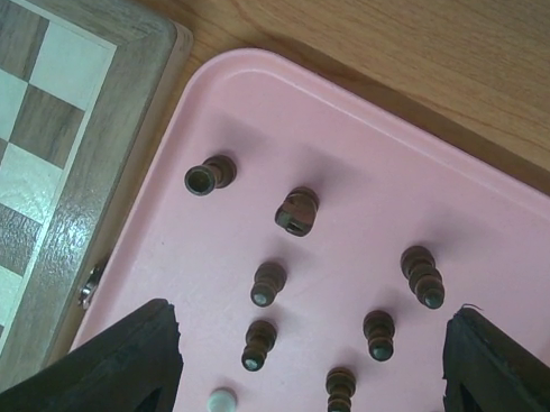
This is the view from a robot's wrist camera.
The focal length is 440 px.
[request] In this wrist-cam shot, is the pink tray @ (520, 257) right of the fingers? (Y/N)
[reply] Y.
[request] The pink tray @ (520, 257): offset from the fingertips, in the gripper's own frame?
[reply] Right: 10.0 cm, then down: 5.8 cm, then forward: 10.6 cm.
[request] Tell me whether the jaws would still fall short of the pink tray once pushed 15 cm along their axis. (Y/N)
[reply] N.
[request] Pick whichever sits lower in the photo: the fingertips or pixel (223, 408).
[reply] Pixel (223, 408).
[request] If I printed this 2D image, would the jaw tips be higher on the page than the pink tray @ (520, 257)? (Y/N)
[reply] N.
